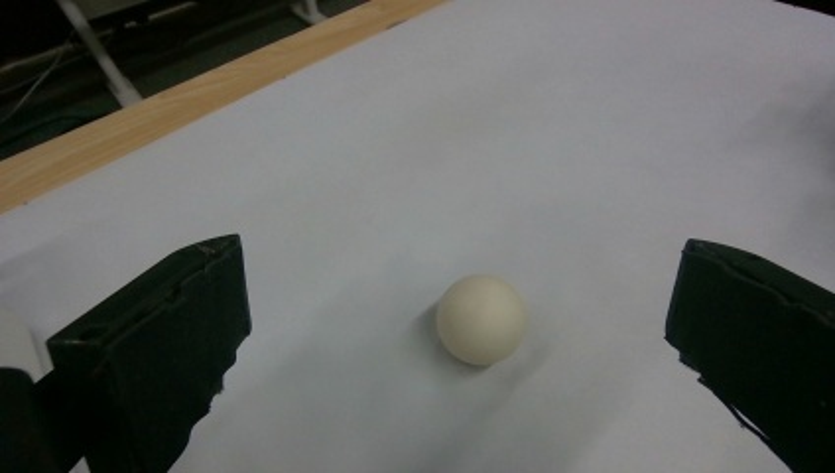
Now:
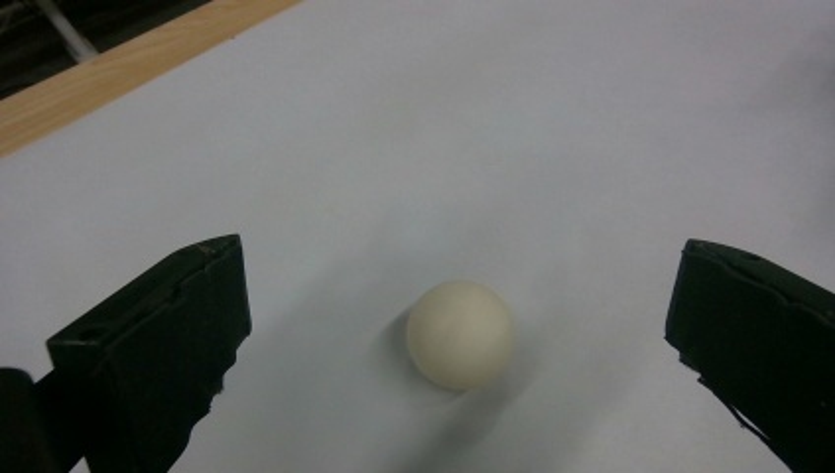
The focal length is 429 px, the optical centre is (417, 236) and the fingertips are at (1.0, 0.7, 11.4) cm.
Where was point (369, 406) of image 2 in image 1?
[401, 380]
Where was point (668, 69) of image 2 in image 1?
[665, 112]
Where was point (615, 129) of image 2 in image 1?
[618, 159]
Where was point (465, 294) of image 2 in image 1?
[485, 283]
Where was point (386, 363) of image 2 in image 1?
[417, 344]
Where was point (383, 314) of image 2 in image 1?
[413, 307]
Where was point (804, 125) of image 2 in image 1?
[786, 160]
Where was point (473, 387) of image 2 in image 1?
[493, 363]
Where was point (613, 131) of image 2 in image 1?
[616, 161]
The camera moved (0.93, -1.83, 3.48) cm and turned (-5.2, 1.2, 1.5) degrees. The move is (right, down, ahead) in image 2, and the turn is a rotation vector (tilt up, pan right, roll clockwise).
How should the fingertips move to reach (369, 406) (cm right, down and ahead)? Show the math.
Same point in image 1: (401, 380)
Lens distortion: small
Corrected for the turn = (401, 380) rotated by (5.2, -1.2, -1.5) degrees = (396, 338)
Disparity in y = 338 - 406 = -68 px
Pixels from centre = 338 - 236 = 102 px
Depth = (focal length · move down - pixels from centre · move ahead) / disparity = (429 · (-1.83) - 102 · 3.48) / (-68) = (-785.07 - 354.96) / (-68) = -1140.03 / (-68) = 16.8 cm
Right of the camera = (x - centre x) · depth / focal length = (369 - 417) · 16.8 / 429 = -1.9 cm
Down from the camera = (y - centre y) · depth / focal length = (406 - 236) · 16.8 / 429 = 6.7 cm
From the fingertips = (right, down, depth) - fingertips = (-1.9, 6.7, 16.8) - (1.0, 0.7, 11.4) = (-2.9, 6.0, 5.4) cm
Between the fingers? no
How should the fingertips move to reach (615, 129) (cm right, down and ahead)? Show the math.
Same point in image 1: (618, 159)
Lens distortion: small
Corrected for the turn = (618, 159) rotated by (5.2, -1.2, -1.5) degrees = (609, 114)
Disparity in y = 114 - 129 = -15 px
Pixels from centre = 114 - 236 = -122 px
Depth = (focal length · move down - pixels from centre · move ahead) / disparity = (429 · (-1.83) - (-122) · 3.48) / (-15) = (-785.07 - (-424.56)) / (-15) = -360.51 / (-15) = 24.0 cm
Right of the camera = (x - centre x) · depth / focal length = (615 - 417) · 24.0 / 429 = 11.1 cm
Down from the camera = (y - centre y) · depth / focal length = (129 - 236) · 24.0 / 429 = -6.0 cm
From the fingertips = (right, down, depth) - fingertips = (11.1, -6.0, 24.0) - (1.0, 0.7, 11.4) = (10.1, -6.7, 12.6) cm
Between the fingers? no
